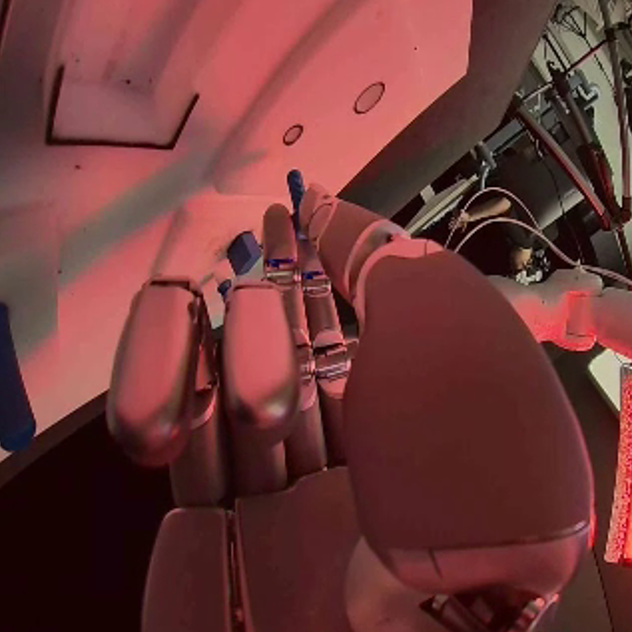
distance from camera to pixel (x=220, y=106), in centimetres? 9.3 cm.
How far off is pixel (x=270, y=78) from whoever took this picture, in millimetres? 94 mm.
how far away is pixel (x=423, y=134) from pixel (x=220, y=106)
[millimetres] 267 mm.
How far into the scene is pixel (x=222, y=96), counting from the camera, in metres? 0.088 m.
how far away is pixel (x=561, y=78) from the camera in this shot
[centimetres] 34.8 cm.
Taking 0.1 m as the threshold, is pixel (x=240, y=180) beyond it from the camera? Yes.
